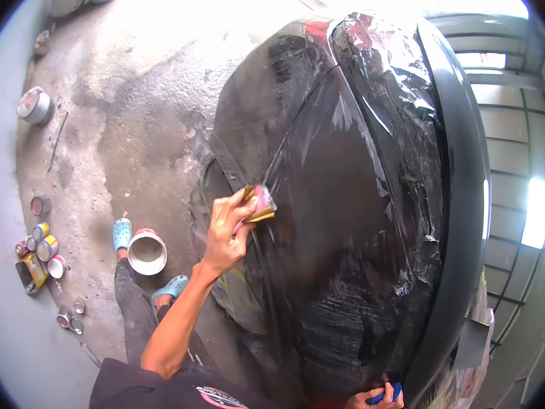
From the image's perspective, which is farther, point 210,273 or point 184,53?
point 184,53

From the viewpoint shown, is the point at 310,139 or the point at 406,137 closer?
the point at 406,137

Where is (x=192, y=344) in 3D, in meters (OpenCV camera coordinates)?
(-0.315, 0.551, 0.649)

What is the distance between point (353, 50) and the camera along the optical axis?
0.762ft

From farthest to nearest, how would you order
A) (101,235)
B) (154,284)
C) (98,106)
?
(154,284) → (101,235) → (98,106)

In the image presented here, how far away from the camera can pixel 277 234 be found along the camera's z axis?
0.36 m

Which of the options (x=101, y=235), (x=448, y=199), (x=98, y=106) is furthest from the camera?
(x=101, y=235)

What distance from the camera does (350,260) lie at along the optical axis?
10.68 inches

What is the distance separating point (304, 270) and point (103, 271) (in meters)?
1.12

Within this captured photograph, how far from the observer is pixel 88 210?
75.3cm

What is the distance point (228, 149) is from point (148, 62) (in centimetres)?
89.7

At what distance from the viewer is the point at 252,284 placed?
547mm

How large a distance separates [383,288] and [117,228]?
107.7 centimetres

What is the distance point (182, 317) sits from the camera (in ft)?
1.01

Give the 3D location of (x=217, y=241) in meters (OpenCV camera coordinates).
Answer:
(-0.092, 0.062, 0.340)

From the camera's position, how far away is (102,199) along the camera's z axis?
79.5 cm

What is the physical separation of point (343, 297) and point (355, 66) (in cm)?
34.1

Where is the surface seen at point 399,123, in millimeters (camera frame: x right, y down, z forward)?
(158, -101, 213)

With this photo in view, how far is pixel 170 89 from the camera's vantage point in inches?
35.70

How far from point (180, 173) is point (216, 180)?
509mm

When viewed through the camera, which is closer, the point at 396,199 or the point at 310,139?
the point at 396,199

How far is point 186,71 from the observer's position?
0.94 meters

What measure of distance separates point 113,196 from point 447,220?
1.20m
